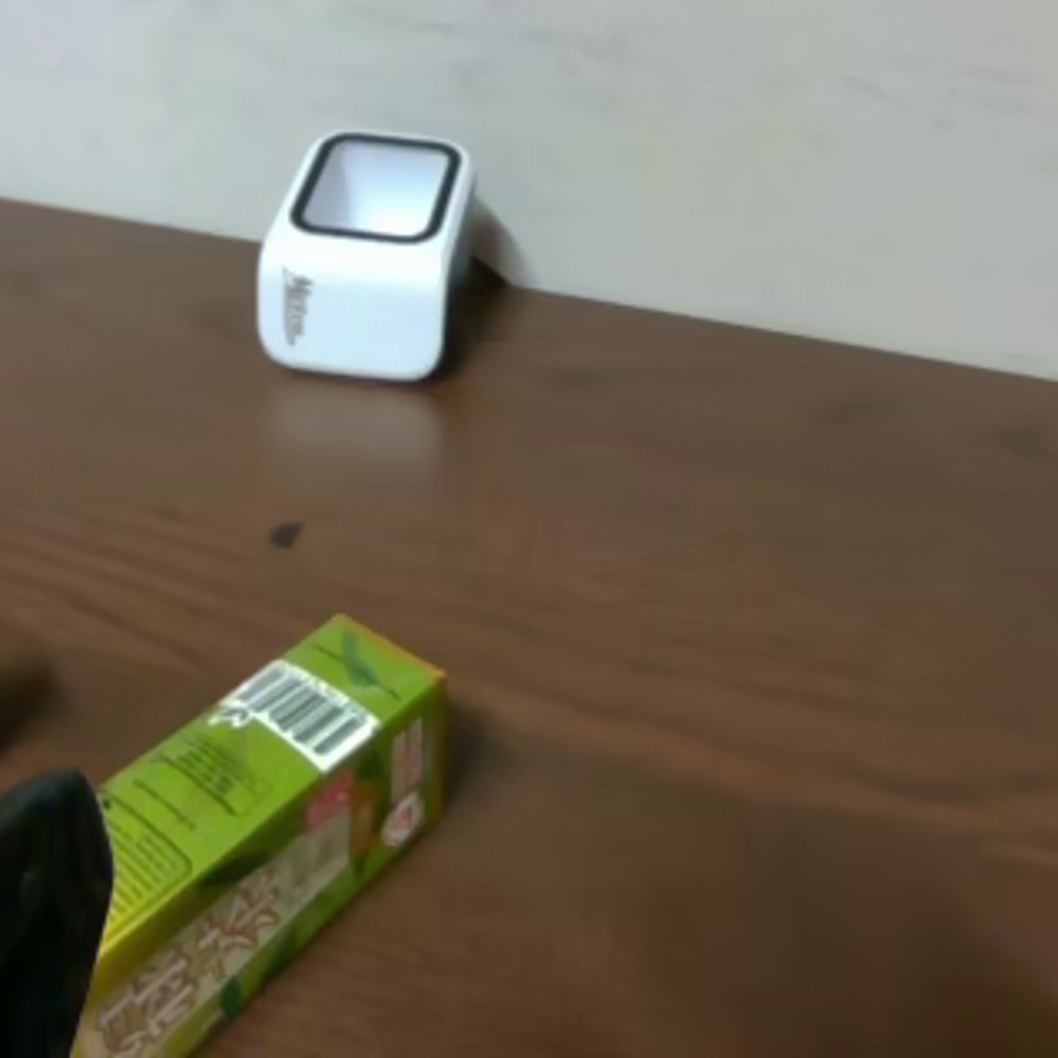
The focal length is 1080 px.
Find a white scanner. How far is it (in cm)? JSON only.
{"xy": [366, 233], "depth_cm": 48.6}
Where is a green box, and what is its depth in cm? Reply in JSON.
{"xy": [273, 807], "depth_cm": 22.1}
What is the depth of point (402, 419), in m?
0.477
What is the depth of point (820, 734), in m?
0.336
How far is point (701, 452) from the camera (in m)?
0.478
